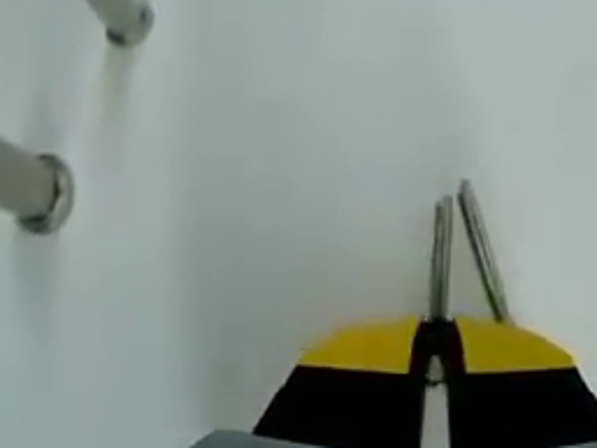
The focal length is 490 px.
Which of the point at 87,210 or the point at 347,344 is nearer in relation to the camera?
the point at 347,344

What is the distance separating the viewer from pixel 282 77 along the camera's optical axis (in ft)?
0.481

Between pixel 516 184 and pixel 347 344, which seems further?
pixel 516 184

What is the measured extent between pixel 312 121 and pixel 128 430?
0.363 ft

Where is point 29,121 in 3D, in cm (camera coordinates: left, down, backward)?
(10.1, -3.0, -16.0)

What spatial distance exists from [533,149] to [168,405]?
130 millimetres

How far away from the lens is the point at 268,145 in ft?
0.470

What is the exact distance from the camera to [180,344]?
13.7 cm

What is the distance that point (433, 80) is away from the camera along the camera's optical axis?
0.456 feet

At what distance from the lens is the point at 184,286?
0.140 metres

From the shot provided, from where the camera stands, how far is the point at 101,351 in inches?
5.53

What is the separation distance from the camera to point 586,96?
130 mm

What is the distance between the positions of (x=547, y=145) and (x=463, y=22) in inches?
1.92

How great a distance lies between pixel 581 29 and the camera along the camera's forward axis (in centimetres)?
13.4

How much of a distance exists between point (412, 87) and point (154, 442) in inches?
5.24

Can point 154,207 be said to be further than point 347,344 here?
Yes

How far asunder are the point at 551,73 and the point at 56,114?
16.8 centimetres

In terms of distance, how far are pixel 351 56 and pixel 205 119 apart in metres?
0.049

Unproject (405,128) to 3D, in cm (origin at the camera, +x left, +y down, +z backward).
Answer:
(-3.1, -2.7, -13.8)

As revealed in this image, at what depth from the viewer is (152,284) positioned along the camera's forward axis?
14.2 cm

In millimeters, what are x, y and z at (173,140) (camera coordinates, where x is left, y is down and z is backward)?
(39, -24, -148)

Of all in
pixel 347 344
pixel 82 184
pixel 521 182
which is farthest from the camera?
pixel 82 184

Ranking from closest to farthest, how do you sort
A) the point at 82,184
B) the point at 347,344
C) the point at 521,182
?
the point at 347,344 → the point at 521,182 → the point at 82,184
